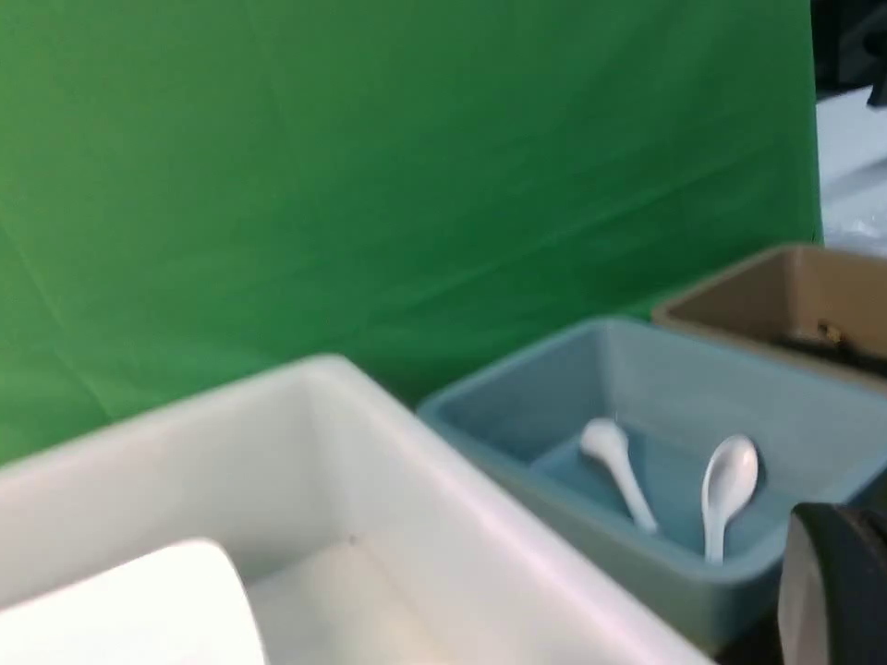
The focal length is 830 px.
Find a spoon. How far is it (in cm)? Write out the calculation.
Pixel: (732, 472)
Edges: (702, 491), (745, 505)
Apparent size = √((745 − 702)² + (505 − 491)²) = 45 px
True size ≈ 3.4 cm
Depth = focal length × true size / apparent size = 830 × 3.4 / 45 = 62.7 cm
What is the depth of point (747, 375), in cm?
65.4
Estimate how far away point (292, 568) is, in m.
0.622
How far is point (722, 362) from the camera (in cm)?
66.9
